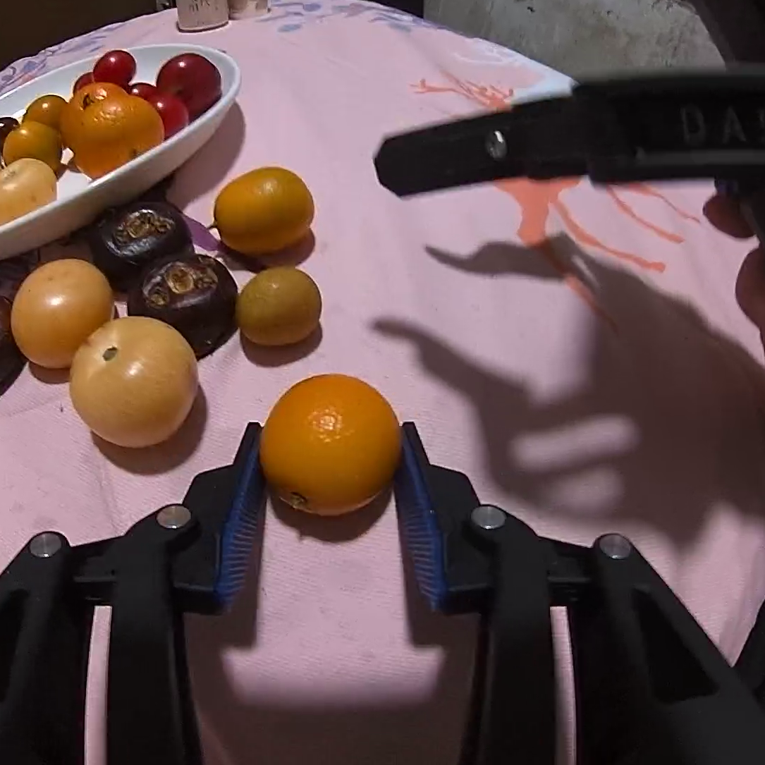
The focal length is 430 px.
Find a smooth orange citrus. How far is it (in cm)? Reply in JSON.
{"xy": [329, 436], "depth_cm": 10.1}
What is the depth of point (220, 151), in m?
0.231
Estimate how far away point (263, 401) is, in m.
0.139
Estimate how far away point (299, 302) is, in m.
0.138
